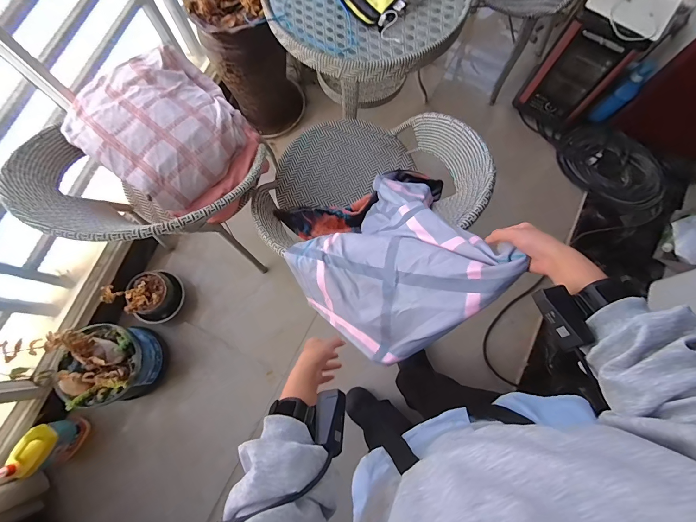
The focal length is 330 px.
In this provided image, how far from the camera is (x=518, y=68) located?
1.461 metres

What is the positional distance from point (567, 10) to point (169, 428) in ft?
8.056

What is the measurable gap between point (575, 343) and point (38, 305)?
4.907 ft

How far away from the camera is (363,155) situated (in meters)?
1.031

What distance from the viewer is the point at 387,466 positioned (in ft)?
1.526

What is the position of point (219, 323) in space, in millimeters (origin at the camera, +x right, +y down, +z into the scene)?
(-481, 233, 1250)

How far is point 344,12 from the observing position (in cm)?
92.2

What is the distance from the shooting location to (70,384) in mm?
1008

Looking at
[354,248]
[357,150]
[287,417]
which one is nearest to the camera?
[287,417]

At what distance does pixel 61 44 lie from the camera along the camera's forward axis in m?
0.920

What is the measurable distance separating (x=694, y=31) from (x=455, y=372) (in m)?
1.421

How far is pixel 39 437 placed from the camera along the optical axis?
1001 millimetres

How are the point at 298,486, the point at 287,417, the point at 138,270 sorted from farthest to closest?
the point at 138,270
the point at 287,417
the point at 298,486

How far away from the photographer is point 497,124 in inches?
61.76

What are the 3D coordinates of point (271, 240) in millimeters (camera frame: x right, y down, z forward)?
(-167, -45, 726)

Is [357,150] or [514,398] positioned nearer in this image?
[514,398]

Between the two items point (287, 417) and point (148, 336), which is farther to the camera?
point (148, 336)

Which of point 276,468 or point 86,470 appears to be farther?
point 86,470

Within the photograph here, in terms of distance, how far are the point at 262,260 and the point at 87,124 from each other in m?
0.651

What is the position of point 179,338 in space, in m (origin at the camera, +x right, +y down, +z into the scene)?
(-0.655, 0.301, 1.296)

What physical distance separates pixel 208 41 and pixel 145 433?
1.439 meters

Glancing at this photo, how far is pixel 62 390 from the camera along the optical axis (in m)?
1.013

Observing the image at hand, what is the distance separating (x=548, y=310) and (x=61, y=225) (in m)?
0.847
